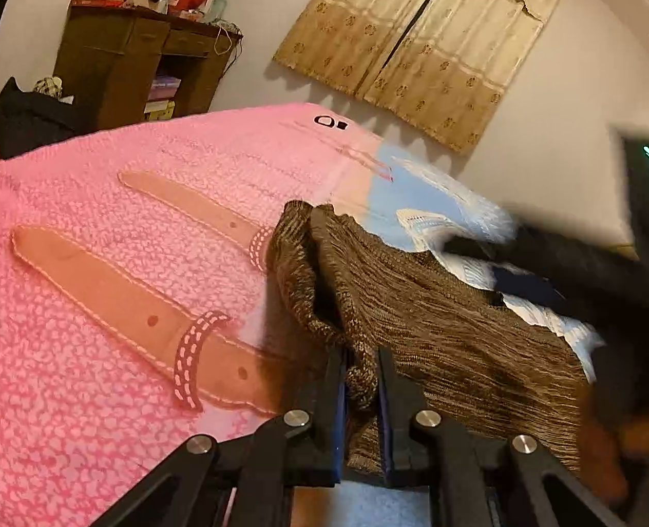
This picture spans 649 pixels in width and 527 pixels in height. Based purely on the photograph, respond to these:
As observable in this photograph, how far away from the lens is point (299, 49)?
1.677 meters

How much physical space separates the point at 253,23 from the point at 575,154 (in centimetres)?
243.6

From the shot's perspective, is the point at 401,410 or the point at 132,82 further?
the point at 132,82

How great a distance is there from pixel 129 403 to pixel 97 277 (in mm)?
72

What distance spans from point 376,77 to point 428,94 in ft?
1.126

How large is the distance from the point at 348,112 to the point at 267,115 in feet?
4.918

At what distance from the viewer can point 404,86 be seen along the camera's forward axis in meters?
1.699

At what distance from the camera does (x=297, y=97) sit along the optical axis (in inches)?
75.02

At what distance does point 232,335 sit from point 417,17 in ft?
6.998

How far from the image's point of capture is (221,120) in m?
0.448

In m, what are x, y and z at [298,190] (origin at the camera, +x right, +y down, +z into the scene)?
(-0.029, -0.079, 0.336)

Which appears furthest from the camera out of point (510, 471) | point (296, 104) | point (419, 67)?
point (419, 67)

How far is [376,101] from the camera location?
1.777m

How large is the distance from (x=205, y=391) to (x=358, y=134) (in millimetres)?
962

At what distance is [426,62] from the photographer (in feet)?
5.230

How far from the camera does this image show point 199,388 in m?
0.125

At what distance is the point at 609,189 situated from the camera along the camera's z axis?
1.439 metres

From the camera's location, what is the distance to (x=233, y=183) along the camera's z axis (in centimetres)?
28.4

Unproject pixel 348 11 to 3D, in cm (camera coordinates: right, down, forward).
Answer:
(10.1, -158.3, 150.4)

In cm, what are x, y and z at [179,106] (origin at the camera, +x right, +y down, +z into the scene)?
(-94.7, -99.5, 168.7)

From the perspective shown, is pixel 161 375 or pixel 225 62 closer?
pixel 161 375

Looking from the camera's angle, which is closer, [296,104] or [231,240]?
[231,240]

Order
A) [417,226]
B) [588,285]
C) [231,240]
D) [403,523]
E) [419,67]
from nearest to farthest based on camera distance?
[588,285] → [403,523] → [231,240] → [417,226] → [419,67]
